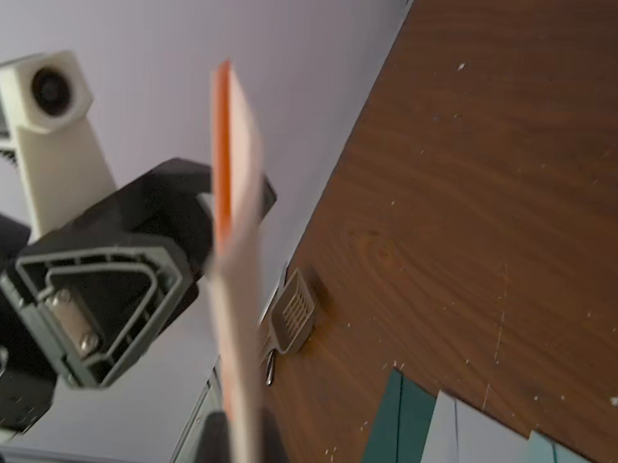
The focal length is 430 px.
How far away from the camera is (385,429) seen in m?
0.529

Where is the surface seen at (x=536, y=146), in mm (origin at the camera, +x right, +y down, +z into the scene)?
(227, -86, 501)

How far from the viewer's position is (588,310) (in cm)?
41.4

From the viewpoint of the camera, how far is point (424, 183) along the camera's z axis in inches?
24.03

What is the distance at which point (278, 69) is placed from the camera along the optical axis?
690 millimetres

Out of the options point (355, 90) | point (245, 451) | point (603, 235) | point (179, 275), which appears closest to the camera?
point (245, 451)

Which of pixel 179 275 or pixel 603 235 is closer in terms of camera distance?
pixel 179 275

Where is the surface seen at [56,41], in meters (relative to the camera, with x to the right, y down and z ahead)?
(-0.357, -0.253, 0.536)

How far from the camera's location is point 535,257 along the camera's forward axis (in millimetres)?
464

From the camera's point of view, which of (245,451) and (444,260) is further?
(444,260)

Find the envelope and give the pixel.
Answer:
(238,338)

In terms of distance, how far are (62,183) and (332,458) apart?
50.1 cm

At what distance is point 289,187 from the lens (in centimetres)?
76.3

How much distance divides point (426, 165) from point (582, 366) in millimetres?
286

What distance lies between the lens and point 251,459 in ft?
0.258

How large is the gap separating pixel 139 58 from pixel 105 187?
0.473 metres

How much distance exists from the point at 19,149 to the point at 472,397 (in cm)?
44.4

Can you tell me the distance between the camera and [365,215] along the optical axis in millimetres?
683
